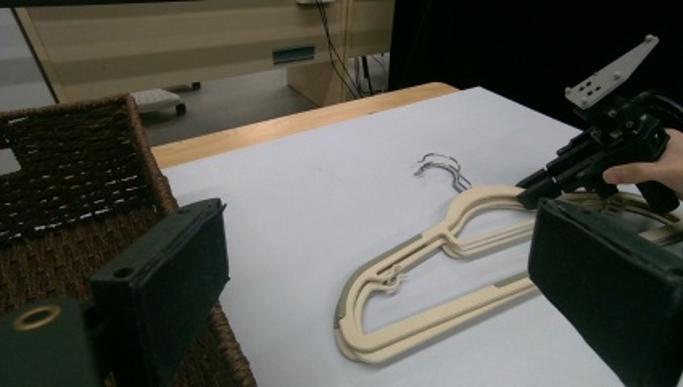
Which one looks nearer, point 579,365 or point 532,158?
point 579,365

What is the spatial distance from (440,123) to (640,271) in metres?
0.534

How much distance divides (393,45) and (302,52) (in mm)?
412

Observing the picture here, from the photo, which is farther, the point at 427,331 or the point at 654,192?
the point at 654,192

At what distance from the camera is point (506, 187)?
40.6cm

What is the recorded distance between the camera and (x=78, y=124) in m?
0.296

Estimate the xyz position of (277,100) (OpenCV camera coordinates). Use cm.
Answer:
(-37.0, -53.6, 202.1)

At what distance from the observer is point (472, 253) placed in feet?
1.123

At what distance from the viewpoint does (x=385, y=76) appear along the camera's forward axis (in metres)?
2.224

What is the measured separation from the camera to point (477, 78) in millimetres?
1369

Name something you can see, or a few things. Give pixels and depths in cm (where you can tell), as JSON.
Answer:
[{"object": "basket", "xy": [71, 184], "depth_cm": 31.6}, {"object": "hangers", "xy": [419, 242]}]

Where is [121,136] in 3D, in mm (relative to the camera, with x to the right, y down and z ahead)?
(-203, -53, 320)

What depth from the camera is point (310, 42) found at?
1.574 m

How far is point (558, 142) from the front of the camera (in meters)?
0.539

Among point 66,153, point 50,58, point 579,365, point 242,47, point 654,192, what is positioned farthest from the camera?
point 242,47

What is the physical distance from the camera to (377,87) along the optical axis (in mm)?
2110

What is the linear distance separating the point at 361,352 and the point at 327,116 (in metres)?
0.432

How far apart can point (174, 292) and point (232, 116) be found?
1892mm
